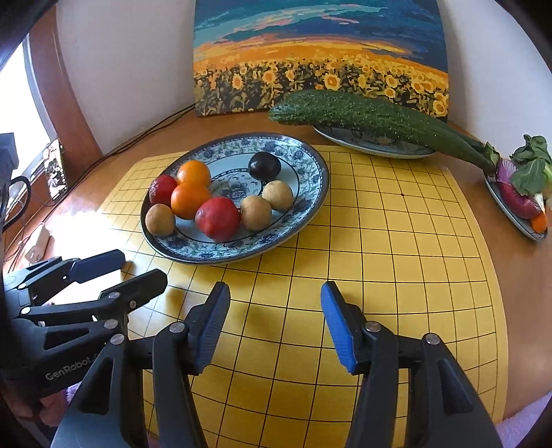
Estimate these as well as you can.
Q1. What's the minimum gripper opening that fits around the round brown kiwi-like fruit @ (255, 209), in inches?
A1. 0.8 inches

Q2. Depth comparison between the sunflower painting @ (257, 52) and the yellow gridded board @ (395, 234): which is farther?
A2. the sunflower painting

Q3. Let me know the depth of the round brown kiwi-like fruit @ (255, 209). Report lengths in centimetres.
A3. 14.2 centimetres

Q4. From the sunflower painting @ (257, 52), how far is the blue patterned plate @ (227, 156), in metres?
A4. 0.242 metres

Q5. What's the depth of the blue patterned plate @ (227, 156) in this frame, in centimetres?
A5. 23.0 centimetres

